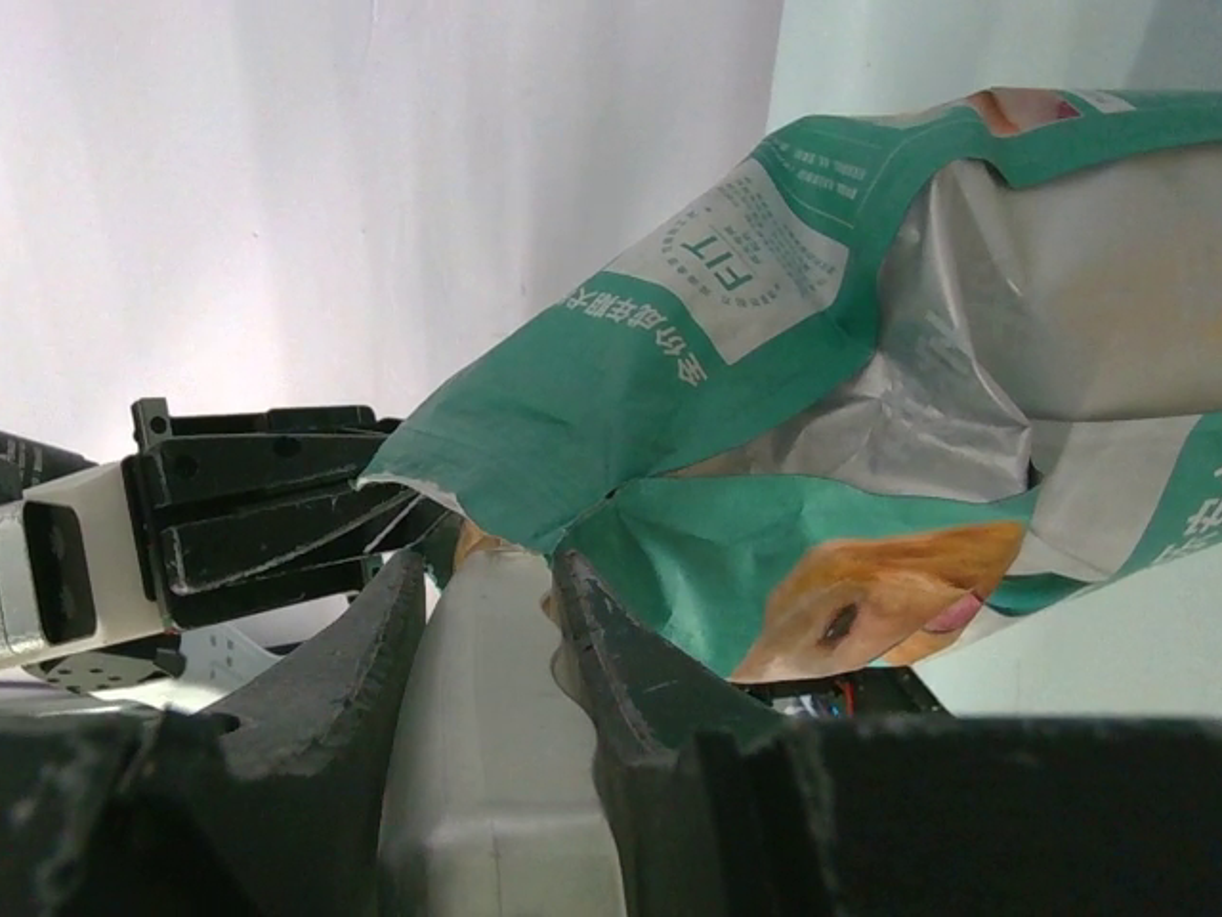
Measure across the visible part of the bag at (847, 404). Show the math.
Physical size ≈ 16.3 cm
Endpoints: (804, 118), (887, 660)
Apparent size = √((887 − 804)² + (660 − 118)²) = 548 px
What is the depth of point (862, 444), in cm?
21.5
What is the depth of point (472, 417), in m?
0.189
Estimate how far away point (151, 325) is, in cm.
75.5
